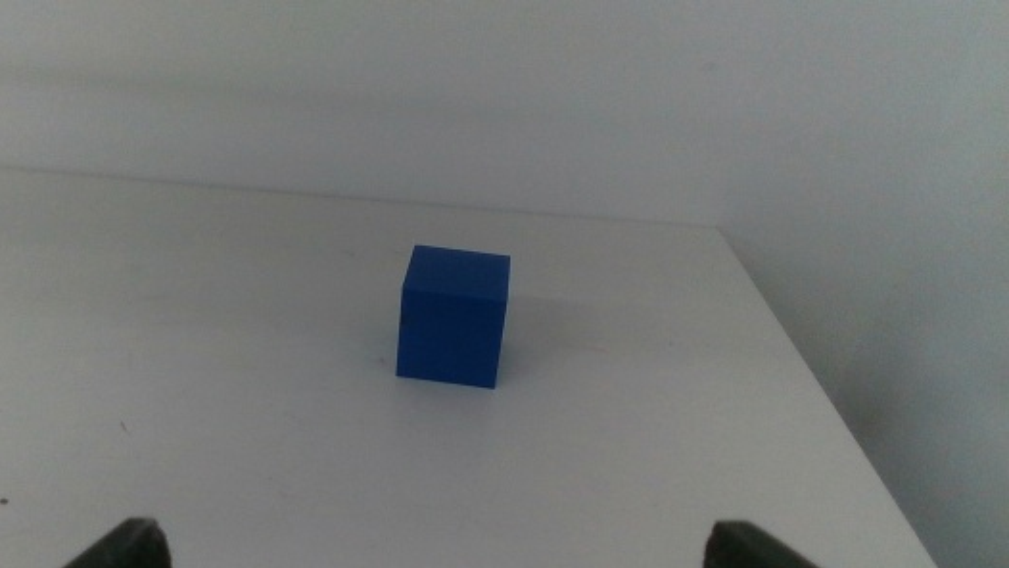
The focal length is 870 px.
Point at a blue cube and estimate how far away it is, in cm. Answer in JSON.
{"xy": [455, 315], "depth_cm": 42.1}
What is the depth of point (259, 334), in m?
0.469
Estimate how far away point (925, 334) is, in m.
0.600
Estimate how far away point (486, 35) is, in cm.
59.3
